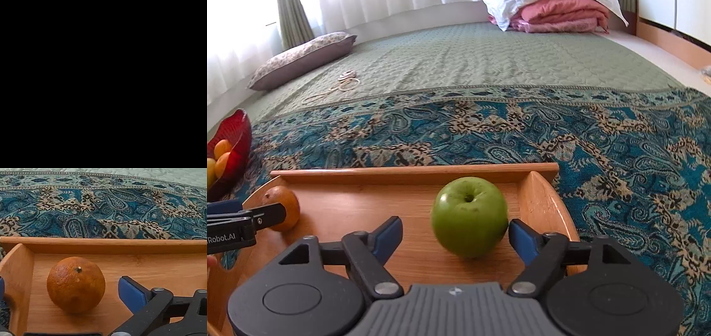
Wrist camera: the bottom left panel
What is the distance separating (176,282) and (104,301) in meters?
0.095

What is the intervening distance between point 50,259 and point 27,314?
74 millimetres

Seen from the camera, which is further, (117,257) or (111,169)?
(111,169)

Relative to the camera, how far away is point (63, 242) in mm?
233

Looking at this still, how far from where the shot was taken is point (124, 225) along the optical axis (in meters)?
0.306

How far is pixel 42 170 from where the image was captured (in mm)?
436

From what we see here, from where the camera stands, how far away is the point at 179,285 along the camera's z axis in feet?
0.767

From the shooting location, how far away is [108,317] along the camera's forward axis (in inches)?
7.50

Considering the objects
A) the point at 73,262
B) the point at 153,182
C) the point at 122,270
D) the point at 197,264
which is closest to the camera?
the point at 73,262

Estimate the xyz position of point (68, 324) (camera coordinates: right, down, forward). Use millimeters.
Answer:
(-30, 68, 178)

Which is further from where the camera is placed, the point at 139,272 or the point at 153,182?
the point at 153,182

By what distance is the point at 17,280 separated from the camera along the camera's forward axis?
18.4 centimetres

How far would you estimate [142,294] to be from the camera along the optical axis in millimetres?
118

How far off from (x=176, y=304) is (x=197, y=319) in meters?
0.024

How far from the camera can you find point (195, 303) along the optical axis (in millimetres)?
90

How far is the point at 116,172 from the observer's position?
0.494 metres

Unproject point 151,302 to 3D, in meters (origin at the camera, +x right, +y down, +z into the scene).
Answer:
(0.024, 0.024, 0.094)

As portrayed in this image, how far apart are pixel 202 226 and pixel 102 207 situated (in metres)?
0.199

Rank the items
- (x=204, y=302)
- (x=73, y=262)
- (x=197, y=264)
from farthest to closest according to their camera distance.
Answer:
(x=197, y=264) > (x=73, y=262) > (x=204, y=302)

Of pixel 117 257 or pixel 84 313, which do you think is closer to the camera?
pixel 84 313

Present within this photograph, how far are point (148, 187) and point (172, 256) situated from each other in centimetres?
21.2

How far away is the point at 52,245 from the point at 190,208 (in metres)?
0.320

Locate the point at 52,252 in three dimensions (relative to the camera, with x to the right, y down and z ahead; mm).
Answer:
(-60, 0, 234)
